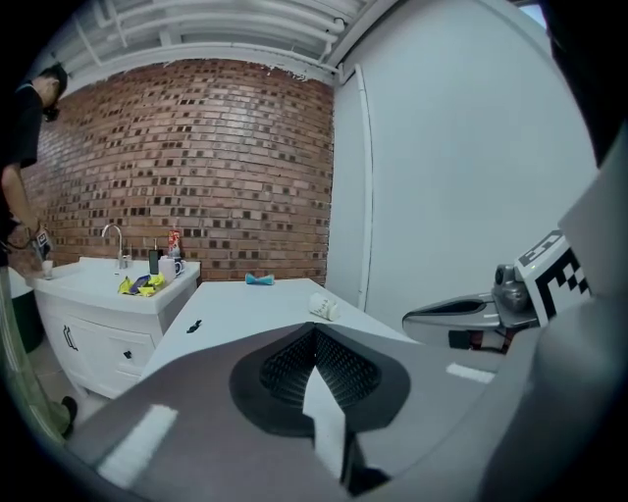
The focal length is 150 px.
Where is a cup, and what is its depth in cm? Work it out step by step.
Pixel: (325, 308)
Edges: (309, 300), (336, 313)
Size in the image = √((336 - 309)² + (313 - 300)²) = 30 px
Physical size ≈ 9.4 cm
Depth = focal length × physical size / size in the image = 150 × 9.4 / 30 = 47.0 cm
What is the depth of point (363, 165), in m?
0.732
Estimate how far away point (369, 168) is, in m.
0.675
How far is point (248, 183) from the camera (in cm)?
80.6
